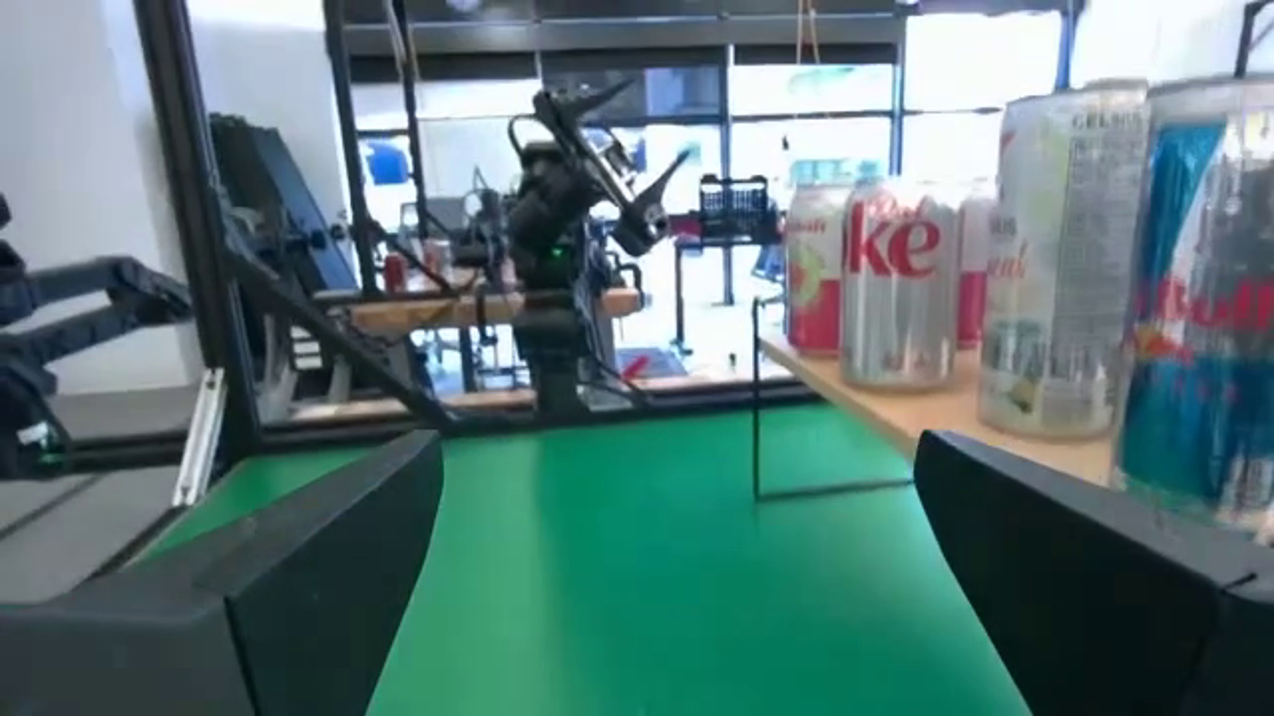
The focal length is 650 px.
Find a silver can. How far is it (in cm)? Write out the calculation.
Location: (900, 281)
Edge pixels: (897, 388), (902, 184)
Apparent span = √((902 − 897)² + (388 − 184)²) = 204 px
Actual span ≈ 12.5 cm
Distance from the camera = focal length × actual span ÷ apparent span = 650 × 12.5 ÷ 204 = 39.8 cm
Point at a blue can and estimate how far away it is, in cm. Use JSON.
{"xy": [1197, 426], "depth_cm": 20.8}
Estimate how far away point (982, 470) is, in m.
0.090
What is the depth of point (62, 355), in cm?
100.5
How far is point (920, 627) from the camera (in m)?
0.438
